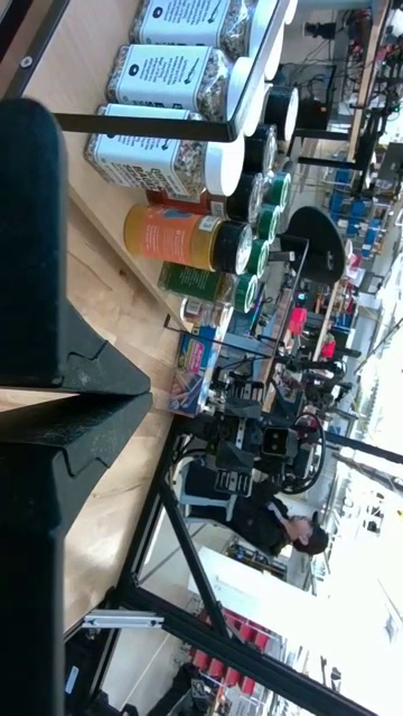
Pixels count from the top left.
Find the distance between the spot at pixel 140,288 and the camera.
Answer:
46.0 cm
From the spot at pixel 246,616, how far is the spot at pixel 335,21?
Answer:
544.6 cm
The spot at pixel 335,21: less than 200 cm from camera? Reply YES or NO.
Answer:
NO
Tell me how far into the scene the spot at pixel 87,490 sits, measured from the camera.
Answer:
6.6 cm
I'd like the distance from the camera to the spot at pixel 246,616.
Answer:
342.1 cm
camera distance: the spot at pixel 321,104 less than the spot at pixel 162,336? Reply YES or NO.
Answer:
NO
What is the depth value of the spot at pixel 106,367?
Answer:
7.4 cm
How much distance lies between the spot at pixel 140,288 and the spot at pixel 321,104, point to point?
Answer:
351.4 cm
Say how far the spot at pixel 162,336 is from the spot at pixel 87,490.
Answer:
49.6 cm
